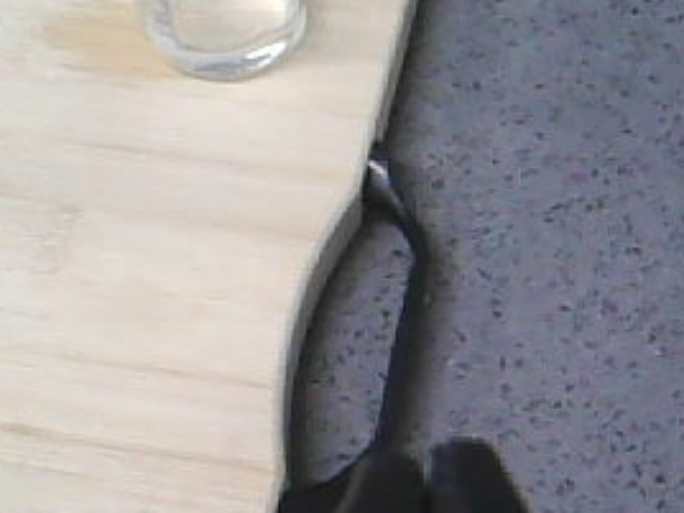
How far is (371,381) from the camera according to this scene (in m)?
0.300

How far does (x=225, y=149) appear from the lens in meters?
0.320

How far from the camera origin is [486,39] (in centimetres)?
35.9

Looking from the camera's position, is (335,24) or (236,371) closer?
(236,371)

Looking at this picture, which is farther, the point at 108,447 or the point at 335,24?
the point at 335,24

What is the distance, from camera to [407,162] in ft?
1.105

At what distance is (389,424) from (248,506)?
3.7 cm

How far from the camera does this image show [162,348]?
0.289 metres

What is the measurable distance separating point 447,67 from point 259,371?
117mm

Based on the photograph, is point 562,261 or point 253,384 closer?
point 253,384

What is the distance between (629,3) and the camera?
364 millimetres

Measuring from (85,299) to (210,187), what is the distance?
41mm

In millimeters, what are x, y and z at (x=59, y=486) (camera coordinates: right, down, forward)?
(-59, 48, 272)

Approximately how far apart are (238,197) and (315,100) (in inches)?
1.41

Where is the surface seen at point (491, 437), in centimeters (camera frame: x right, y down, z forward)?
(3.5, 4.2, 29.0)

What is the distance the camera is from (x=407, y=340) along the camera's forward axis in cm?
29.4

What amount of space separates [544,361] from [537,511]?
0.125 ft

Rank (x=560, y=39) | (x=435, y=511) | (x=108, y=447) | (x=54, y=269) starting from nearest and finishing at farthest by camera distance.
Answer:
1. (x=435, y=511)
2. (x=108, y=447)
3. (x=54, y=269)
4. (x=560, y=39)

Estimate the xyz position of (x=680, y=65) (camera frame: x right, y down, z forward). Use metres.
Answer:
(0.097, -0.055, 0.349)

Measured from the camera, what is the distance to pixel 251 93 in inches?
12.99

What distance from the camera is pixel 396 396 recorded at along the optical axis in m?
0.288

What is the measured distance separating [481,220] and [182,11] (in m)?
0.094

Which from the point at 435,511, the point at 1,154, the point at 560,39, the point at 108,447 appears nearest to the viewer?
the point at 435,511
